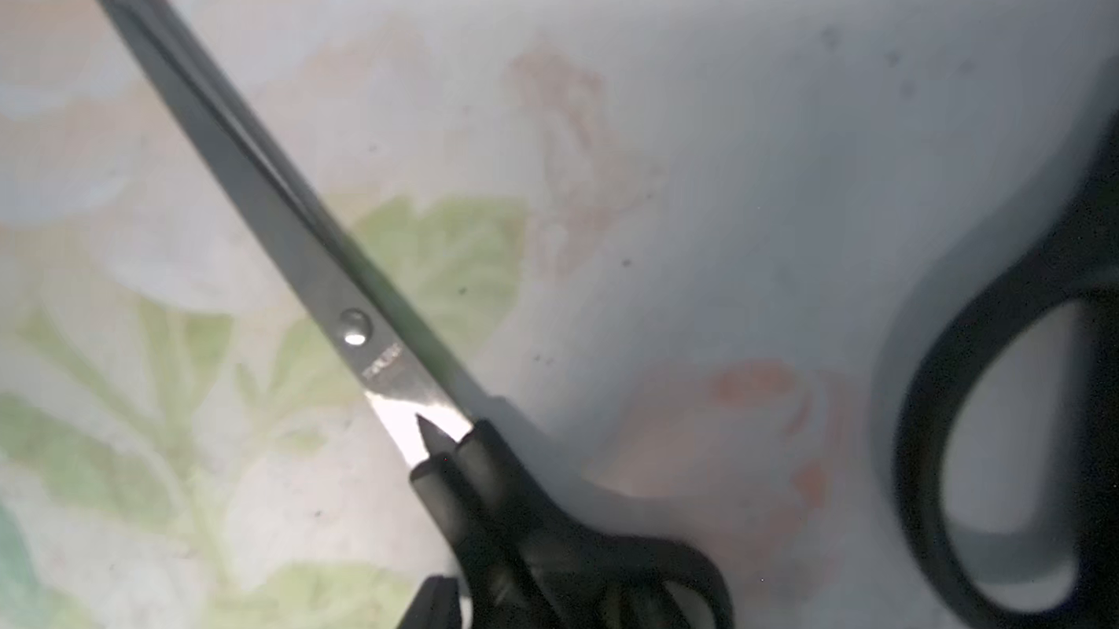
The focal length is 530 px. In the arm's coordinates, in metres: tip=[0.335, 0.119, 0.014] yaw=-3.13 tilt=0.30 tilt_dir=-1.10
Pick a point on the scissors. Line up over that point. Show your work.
Scissors: at (286, 227)
Spot straight below the gripper: (525, 590)
Offset right in the picture ~ -0.041 m
Offset up in the picture ~ 0.060 m
Picture right, in the arm's axes = (cos(yaw), sin(yaw)) = (cos(-3.13), sin(-3.13)) = (-1.000, -0.012)
Picture up, in the arm's axes = (-sin(yaw), cos(yaw)) = (0.012, -1.000)
Move = offset right * picture right + offset up * picture up = -0.041 * (-1.000, -0.012) + 0.060 * (0.012, -1.000) = (0.042, -0.060) m
Goal = tip + move = (0.335, 0.119) + (0.042, -0.060) = (0.377, 0.059) m
Distance to move = sqrt(0.042**2 + (-0.060)**2) = 0.073 m
Lined up to begin with (within 0.02 m)? 0.073 >= 0.02, so no
